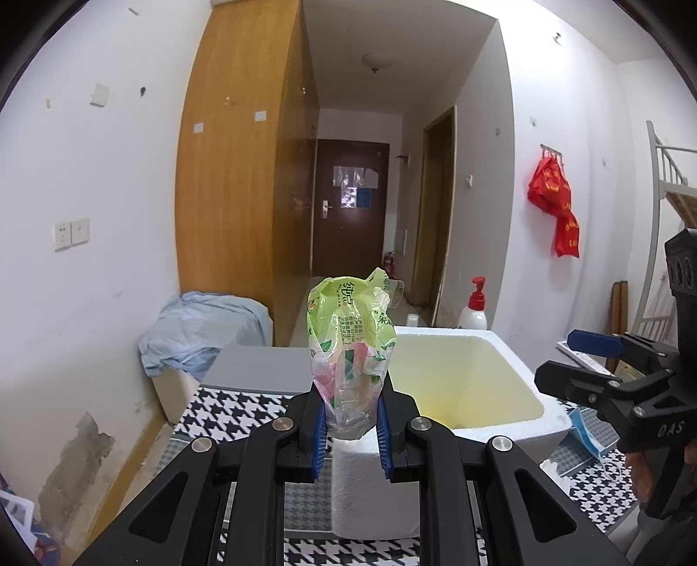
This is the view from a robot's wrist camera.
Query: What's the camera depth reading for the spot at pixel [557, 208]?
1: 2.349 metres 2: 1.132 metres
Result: 2
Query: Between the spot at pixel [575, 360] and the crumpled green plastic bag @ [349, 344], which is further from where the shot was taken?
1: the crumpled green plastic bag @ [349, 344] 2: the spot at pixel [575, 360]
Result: 2
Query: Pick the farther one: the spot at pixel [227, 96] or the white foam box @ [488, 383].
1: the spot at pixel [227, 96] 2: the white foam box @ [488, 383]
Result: 1
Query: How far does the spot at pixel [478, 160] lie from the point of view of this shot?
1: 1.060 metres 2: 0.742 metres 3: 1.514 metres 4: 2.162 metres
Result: 3
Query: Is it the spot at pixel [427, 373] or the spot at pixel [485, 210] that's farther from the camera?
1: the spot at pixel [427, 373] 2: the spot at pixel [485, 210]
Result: 2
